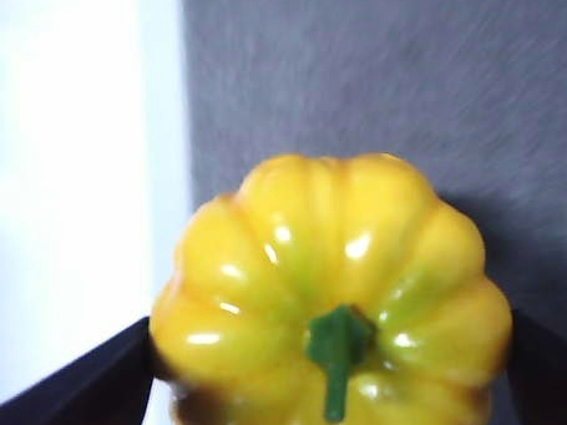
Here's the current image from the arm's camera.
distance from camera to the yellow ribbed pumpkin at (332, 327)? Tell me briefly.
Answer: 9.5 cm or so.
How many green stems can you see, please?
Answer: There is one green stem.
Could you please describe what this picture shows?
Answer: A shiny yellow toy pumpkin with a green stem is seen up close, with a dark grey surface and a bright white area behind it.
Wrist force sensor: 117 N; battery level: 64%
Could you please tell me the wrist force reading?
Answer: 117 N.
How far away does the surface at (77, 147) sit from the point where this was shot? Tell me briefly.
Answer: Close to 21.2 cm.
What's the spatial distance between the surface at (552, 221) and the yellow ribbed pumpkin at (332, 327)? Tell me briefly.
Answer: About 12.2 cm apart.
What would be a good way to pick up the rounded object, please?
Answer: Grip it gently around its sides.
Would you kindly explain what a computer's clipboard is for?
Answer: It temporarily holds copied or cut content so that it can be pasted elsewhere.
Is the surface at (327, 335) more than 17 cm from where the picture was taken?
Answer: no
